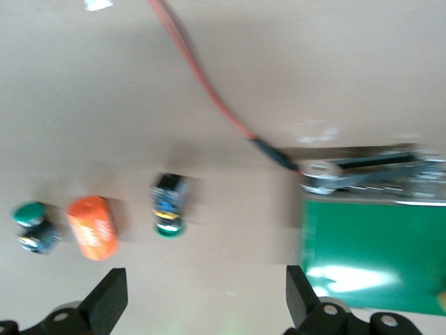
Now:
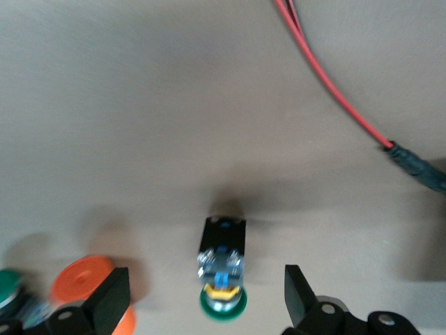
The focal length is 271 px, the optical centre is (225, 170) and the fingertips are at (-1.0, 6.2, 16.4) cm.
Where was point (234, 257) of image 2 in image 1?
[174, 194]
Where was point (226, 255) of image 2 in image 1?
[168, 191]
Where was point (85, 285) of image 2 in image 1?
[88, 210]
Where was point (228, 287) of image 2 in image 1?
[170, 213]
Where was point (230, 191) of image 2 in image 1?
[174, 156]
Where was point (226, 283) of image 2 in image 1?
[169, 209]
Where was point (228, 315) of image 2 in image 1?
[172, 234]
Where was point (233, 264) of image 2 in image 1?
[173, 198]
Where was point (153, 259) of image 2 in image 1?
[131, 200]
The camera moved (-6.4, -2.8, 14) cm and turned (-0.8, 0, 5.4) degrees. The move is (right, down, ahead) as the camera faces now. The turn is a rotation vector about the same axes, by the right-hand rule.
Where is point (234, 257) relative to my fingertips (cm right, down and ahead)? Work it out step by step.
In image 1: (174, 194)
Lens distortion: small
With the camera's turn undone = (174, 194) rotated by (0.8, 0, -5.4) degrees = (176, 195)
Shift in y = 195 - 257 = -62 px
Pixels from centre = 195 - 170 = 25 px
Depth = (focal length * move down - pixels from centre * move ahead) / shift = (271 * (-2.8) - 25 * 14) / (-62) = (-758.8 - 350) / (-62) = -1108.8 / (-62) = 17.9 cm
Right of the camera = (x - centre x) * depth / focal length = (234 - 225) * 17.9 / 271 = 0.6 cm
Down from the camera = (y - centre y) * depth / focal length = (257 - 170) * 17.9 / 271 = 5.7 cm
Offset = (right, down, depth) - fingertips = (0.6, 5.7, 17.9) - (-1.0, 6.2, 16.4) = (1.6, -0.5, 1.5) cm
Between the fingers? no
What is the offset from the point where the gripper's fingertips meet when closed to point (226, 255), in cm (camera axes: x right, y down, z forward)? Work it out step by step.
In image 1: (168, 191)
Lens distortion: small
With the camera's turn undone = (168, 191) rotated by (0.8, 0, -5.4) degrees = (170, 192)
Shift in y = 192 - 255 = -63 px
Pixels from centre = 192 - 170 = 22 px
Depth = (focal length * move down - pixels from centre * move ahead) / shift = (271 * (-2.8) - 22 * 14) / (-63) = (-758.8 - 308) / (-63) = -1066.8 / (-63) = 16.9 cm
Right of the camera = (x - centre x) * depth / focal length = (226 - 225) * 16.9 / 271 = 0.1 cm
Down from the camera = (y - centre y) * depth / focal length = (255 - 170) * 16.9 / 271 = 5.3 cm
Offset = (right, down, depth) - fingertips = (0.1, 5.3, 16.9) - (-1.0, 6.2, 16.4) = (1.1, -0.9, 0.5) cm
Between the fingers? maybe
